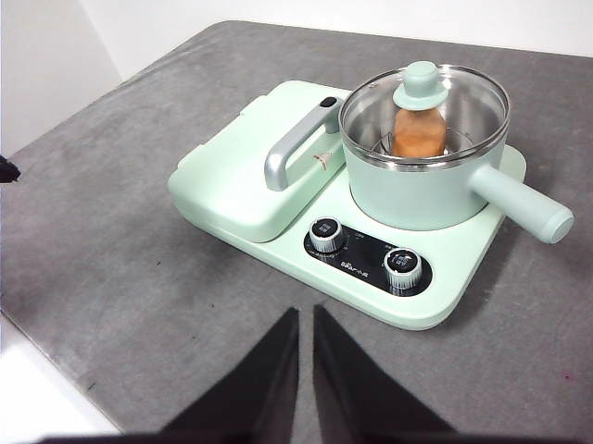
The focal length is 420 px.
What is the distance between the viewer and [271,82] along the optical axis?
0.791 meters

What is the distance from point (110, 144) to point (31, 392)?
17.65 inches

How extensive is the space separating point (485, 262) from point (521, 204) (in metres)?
0.119

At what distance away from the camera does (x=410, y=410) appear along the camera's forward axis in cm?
7.2

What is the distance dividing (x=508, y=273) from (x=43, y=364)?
50.8 centimetres

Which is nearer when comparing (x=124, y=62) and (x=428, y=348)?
(x=428, y=348)

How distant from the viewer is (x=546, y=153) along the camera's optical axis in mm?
531

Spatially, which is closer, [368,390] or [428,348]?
[368,390]

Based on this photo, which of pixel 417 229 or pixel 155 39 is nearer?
pixel 417 229

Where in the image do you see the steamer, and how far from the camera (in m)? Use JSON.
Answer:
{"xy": [422, 190], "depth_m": 0.376}

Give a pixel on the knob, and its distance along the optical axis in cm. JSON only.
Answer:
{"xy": [422, 86], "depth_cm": 37.0}

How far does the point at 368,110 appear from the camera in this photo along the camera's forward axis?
0.439 metres

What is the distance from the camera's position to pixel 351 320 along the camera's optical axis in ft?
1.394

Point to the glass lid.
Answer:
(463, 97)

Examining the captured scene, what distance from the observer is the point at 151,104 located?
2.694 feet

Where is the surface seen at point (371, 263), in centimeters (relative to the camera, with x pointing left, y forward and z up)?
(-6.4, 39.9, -4.1)

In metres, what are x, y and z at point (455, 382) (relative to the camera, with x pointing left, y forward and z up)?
(-0.132, 0.366, -0.141)

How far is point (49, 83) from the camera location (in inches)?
48.24

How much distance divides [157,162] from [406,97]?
0.451 meters

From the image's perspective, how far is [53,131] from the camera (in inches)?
32.44

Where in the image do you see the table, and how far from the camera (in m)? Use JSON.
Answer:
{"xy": [111, 268], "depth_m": 0.541}

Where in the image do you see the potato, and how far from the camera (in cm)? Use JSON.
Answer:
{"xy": [419, 132], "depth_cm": 39.2}
